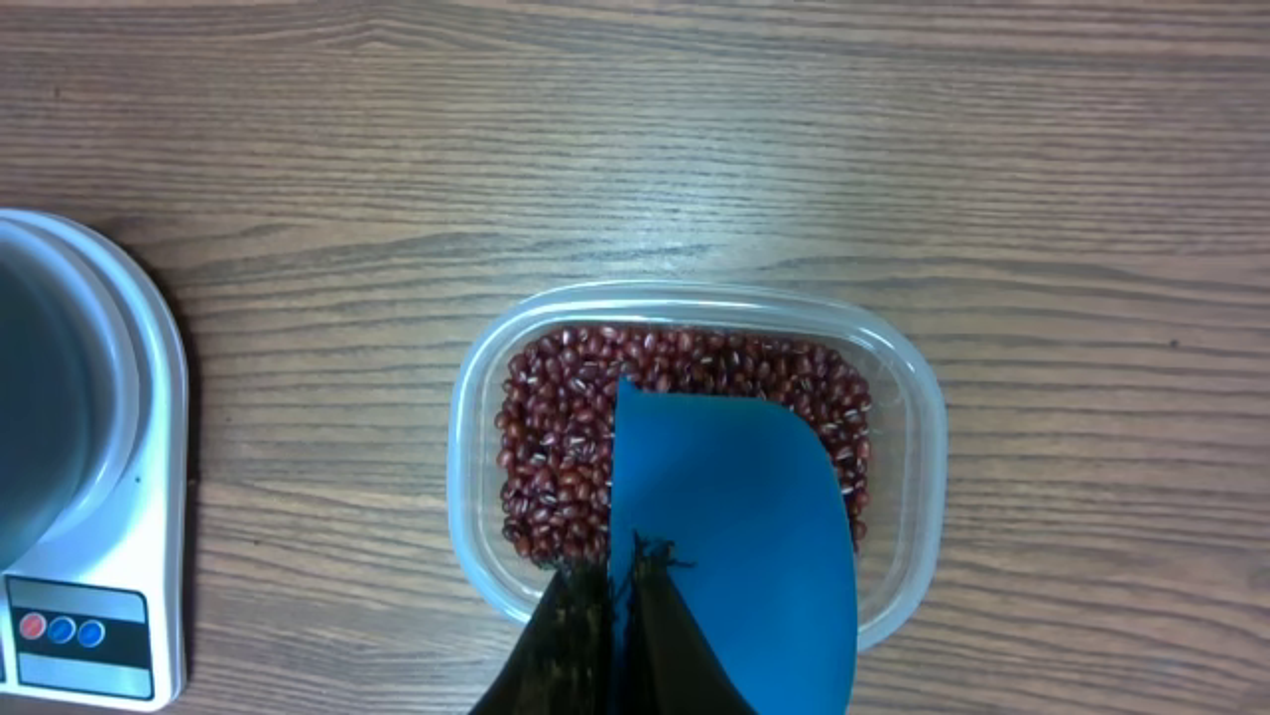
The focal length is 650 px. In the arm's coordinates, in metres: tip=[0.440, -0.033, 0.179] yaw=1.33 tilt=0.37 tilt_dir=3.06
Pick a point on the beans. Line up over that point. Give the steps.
Beans: pixel (566, 426)
Spot straight below the gripper: (658, 409)
Error right in the image: about -0.032 m
Error up in the image: about 0.001 m
Image right, in the arm's axes = (cos(yaw), sin(yaw)) = (cos(1.33), sin(1.33)) = (0.238, 0.971)
Image up, in the arm's axes = (-sin(yaw), cos(yaw)) = (-0.971, 0.238)
Move = error right * image right + error up * image up = -0.032 * (0.238, 0.971) + 0.001 * (-0.971, 0.238) = (-0.009, -0.031) m
Target = tip + move = (0.440, -0.033) + (-0.009, -0.031) = (0.431, -0.064) m
Length of the move = sqrt((-0.009)^2 + (-0.031)^2) = 0.032 m
Lined up to begin with (within 0.02 m)? 0.032 >= 0.02, so no
